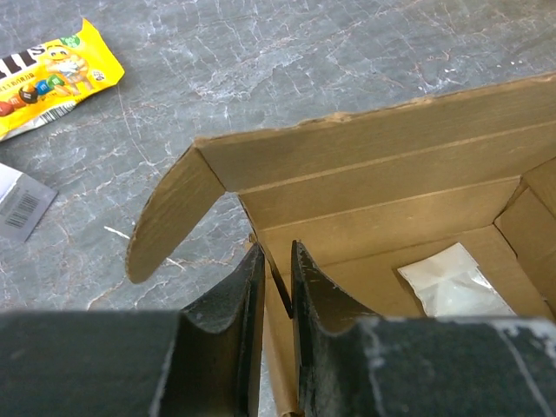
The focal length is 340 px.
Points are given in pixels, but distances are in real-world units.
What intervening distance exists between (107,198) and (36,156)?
7.1 centimetres

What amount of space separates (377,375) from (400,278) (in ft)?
0.726

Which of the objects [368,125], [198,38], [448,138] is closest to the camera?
[368,125]

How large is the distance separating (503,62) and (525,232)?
17.0 centimetres

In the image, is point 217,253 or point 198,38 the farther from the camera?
point 198,38

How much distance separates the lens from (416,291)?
0.741 feet

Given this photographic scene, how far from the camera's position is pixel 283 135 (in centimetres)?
10.8

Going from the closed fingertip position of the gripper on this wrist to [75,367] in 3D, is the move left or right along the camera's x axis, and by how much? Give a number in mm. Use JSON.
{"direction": "left", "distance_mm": 17}

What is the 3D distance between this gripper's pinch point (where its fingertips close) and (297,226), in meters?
0.040

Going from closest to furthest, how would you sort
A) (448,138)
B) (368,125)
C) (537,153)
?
(368,125) < (448,138) < (537,153)

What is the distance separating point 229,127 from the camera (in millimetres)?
276

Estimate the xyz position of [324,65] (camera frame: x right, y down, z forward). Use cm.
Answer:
(3.6, -12.5, 29.6)

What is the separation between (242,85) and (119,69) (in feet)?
0.320

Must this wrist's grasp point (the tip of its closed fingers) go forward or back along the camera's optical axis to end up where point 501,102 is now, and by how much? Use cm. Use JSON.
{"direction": "back", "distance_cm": 2.7}

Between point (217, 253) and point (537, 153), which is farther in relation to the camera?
point (217, 253)

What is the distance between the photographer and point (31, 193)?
23.4 centimetres

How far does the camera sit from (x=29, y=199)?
0.770 feet

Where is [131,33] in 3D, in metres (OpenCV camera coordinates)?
(-0.138, -0.160, 0.306)

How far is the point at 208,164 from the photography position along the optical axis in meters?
0.109

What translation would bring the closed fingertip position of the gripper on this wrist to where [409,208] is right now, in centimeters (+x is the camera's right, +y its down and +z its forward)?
(7.7, -2.0, 5.1)

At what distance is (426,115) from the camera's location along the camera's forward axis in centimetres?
11.9

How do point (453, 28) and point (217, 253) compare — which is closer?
point (217, 253)

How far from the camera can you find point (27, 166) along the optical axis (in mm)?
264

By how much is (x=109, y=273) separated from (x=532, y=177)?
275 millimetres

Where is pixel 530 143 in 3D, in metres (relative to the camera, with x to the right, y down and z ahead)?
(0.120, -0.032, 0.163)

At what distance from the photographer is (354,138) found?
0.121m

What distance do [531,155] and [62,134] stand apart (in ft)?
1.069
